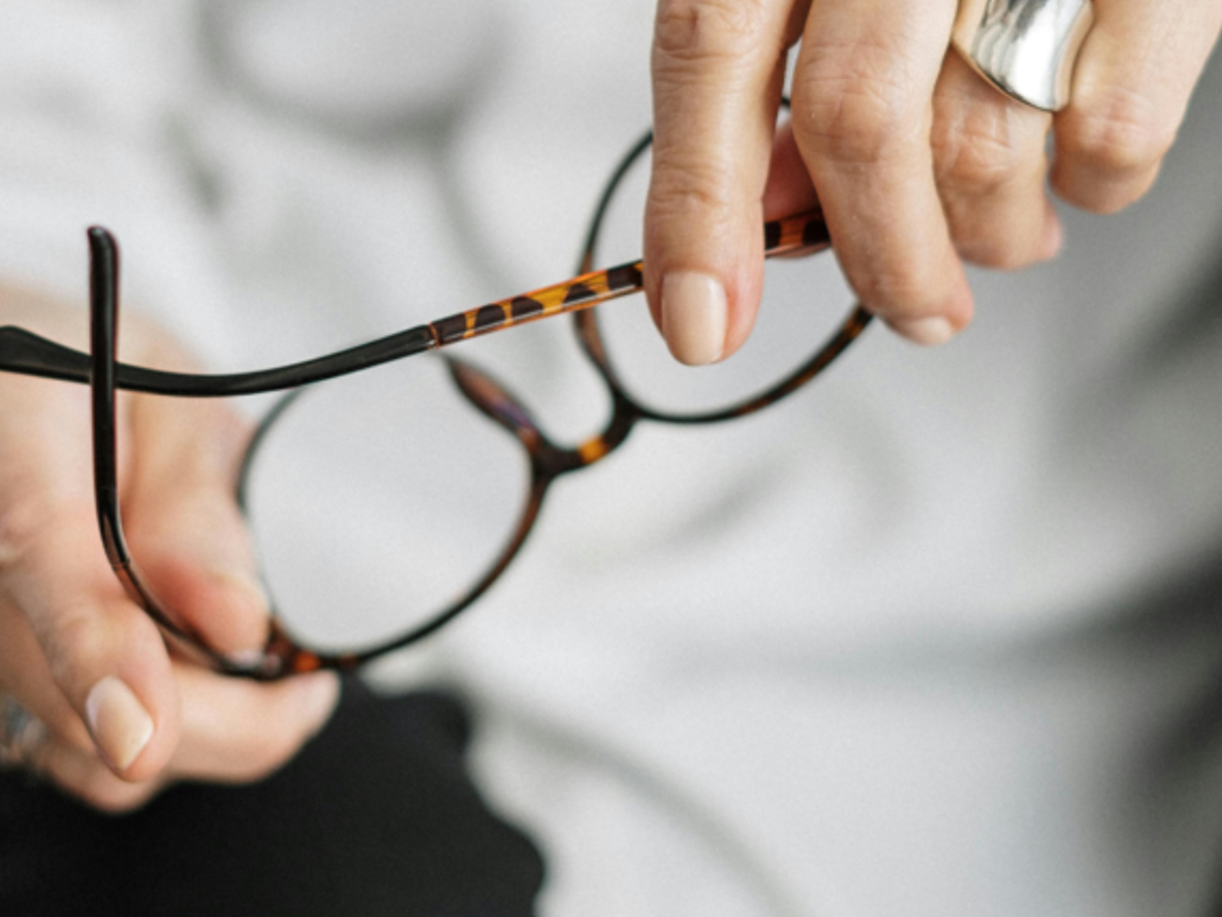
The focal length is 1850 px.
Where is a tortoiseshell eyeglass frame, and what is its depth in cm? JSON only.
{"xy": [385, 351], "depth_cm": 23.5}
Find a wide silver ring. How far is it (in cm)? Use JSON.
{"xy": [1024, 28], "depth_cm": 23.8}
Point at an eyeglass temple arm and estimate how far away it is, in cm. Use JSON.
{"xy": [372, 351], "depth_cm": 23.5}
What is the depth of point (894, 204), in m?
0.24
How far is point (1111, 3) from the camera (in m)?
0.25
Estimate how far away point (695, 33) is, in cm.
23.8
